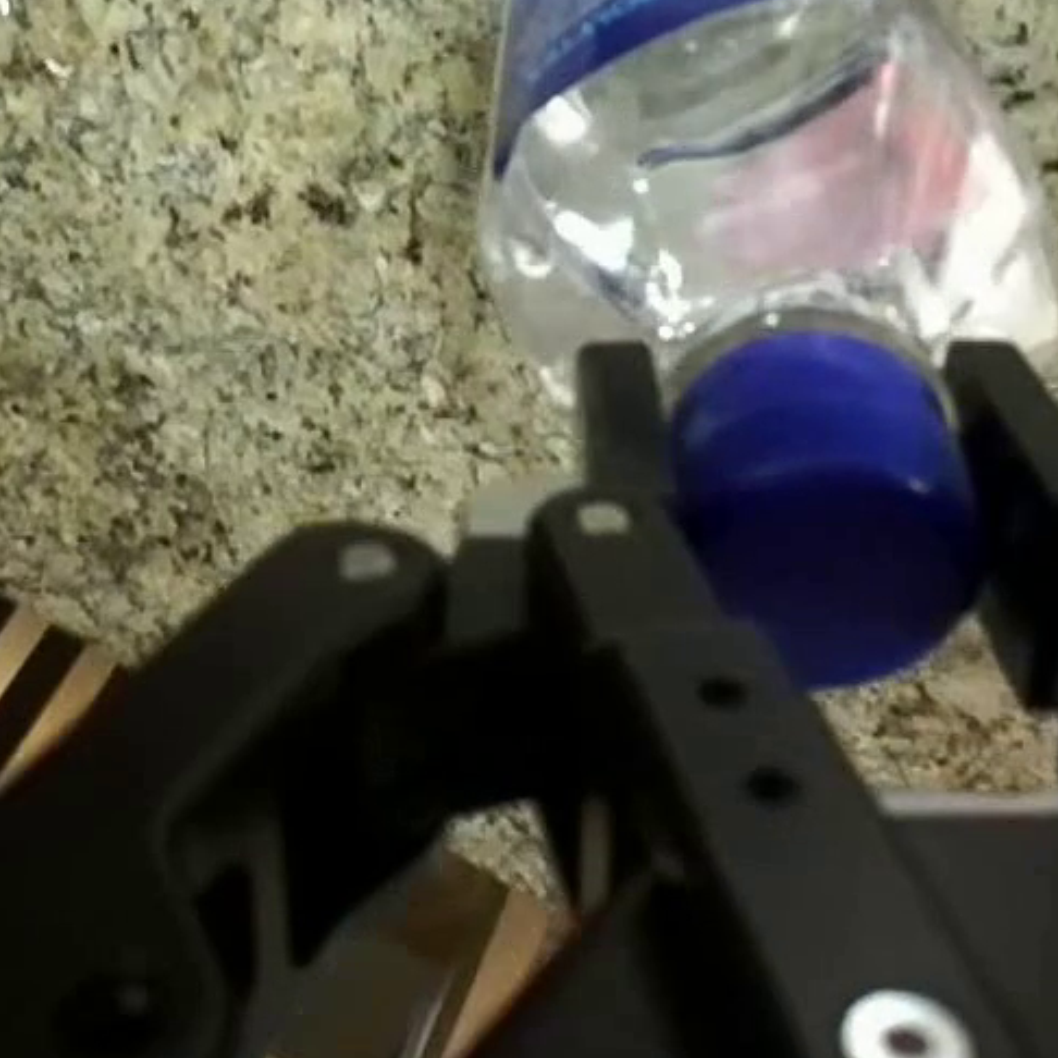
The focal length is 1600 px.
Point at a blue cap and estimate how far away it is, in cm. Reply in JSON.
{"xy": [826, 499], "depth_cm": 14.8}
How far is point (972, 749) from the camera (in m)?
0.60
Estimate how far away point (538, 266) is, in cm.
19.9
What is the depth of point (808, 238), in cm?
17.9
